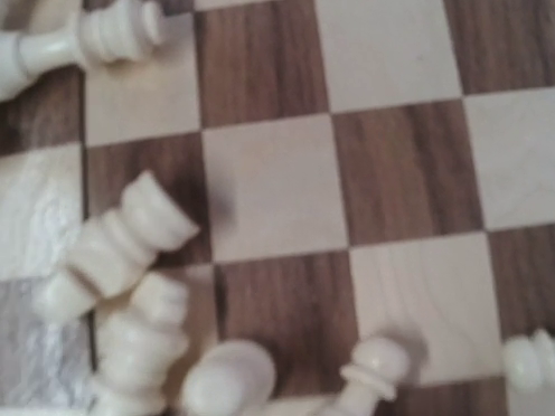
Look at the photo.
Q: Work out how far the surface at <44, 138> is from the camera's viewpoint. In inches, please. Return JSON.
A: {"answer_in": 5}
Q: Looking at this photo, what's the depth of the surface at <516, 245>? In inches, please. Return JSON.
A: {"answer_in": 5}
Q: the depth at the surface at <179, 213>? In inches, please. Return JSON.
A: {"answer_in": 4}
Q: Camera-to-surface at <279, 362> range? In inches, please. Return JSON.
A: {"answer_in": 5}
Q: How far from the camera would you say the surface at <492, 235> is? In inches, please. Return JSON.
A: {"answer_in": 5}
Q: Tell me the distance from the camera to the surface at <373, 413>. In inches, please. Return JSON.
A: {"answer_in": 5}
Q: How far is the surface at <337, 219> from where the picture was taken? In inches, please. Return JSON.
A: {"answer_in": 5}
